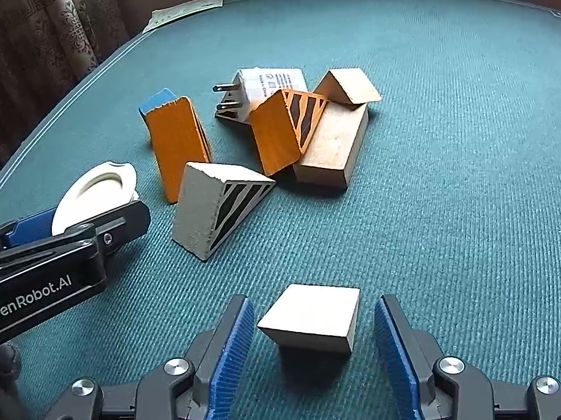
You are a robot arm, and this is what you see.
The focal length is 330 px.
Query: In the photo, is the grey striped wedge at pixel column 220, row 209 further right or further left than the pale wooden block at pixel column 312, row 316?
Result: left
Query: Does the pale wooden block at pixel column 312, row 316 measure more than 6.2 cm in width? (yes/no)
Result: no
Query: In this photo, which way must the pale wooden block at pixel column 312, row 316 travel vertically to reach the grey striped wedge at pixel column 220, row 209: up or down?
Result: up
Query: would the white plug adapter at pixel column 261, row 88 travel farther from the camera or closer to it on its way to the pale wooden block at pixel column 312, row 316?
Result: closer
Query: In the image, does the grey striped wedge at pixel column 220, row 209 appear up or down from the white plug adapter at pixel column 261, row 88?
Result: down
